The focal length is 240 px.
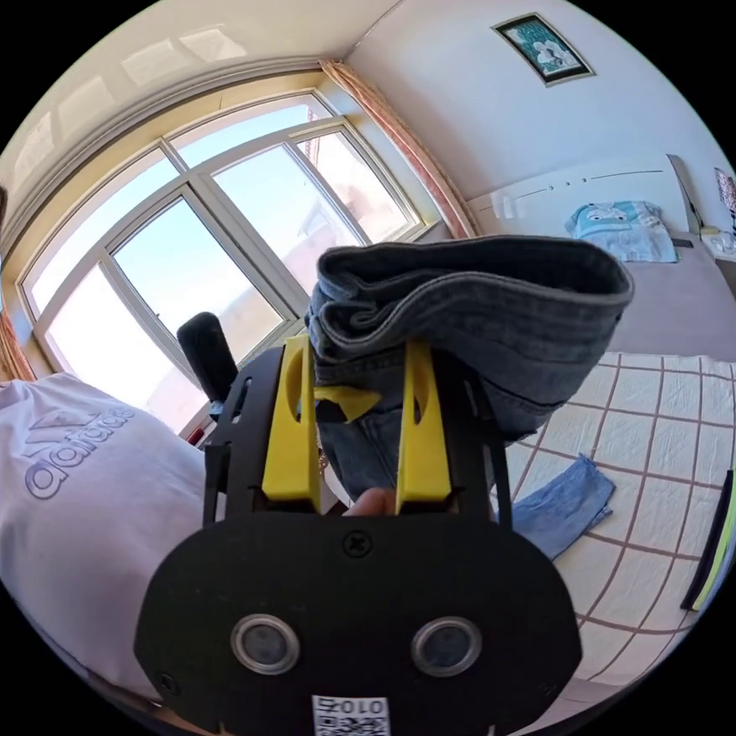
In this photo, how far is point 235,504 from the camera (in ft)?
0.182

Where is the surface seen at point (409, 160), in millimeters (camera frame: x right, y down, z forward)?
(386, -1880, 1638)

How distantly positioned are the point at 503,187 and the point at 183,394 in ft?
10.037

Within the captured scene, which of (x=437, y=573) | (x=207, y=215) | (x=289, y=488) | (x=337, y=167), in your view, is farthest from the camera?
(x=337, y=167)

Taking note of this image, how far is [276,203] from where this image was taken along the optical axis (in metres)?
1.539

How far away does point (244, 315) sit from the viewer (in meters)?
1.597

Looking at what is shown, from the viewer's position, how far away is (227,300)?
151.3 centimetres

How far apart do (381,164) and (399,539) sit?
282.5cm

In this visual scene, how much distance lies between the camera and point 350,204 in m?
1.877

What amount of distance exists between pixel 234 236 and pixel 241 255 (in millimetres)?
156

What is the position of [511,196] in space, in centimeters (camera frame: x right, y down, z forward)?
(126.3, -149.0, 151.5)

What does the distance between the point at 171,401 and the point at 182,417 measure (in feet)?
0.465

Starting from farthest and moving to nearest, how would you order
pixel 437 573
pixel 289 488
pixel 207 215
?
1. pixel 207 215
2. pixel 289 488
3. pixel 437 573

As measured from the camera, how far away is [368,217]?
198.5 cm

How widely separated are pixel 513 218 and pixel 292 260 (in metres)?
1.991

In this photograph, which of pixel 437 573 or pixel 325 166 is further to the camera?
pixel 325 166

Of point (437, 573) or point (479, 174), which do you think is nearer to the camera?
point (437, 573)

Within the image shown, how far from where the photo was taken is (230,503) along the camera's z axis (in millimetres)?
55

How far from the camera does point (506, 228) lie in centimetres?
178.7

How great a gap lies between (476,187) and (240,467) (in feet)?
8.472

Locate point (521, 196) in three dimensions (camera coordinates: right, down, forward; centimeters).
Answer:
(131.7, -146.0, 145.3)

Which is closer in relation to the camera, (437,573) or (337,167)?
(437,573)

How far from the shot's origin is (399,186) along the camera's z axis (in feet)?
6.648
